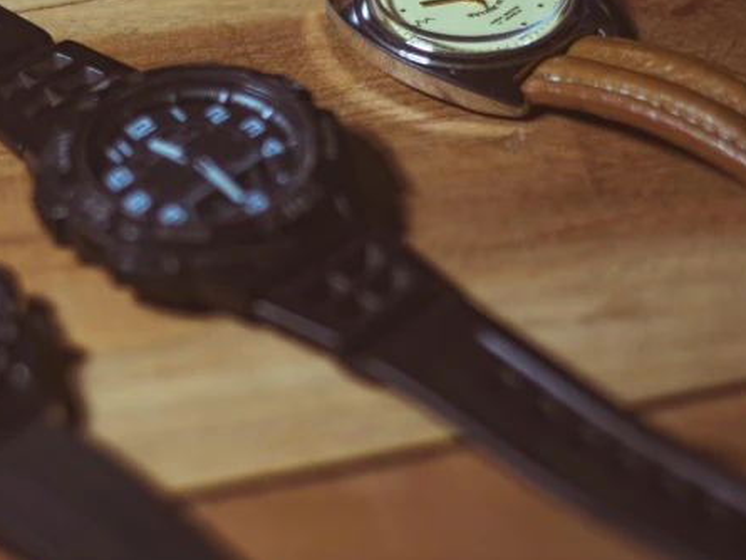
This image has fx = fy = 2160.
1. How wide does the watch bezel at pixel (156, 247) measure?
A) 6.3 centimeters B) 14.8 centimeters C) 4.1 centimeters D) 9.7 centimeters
C
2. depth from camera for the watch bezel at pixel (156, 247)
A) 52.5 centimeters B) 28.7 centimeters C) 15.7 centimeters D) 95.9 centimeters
B
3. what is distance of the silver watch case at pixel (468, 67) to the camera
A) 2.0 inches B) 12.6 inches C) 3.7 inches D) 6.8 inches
B
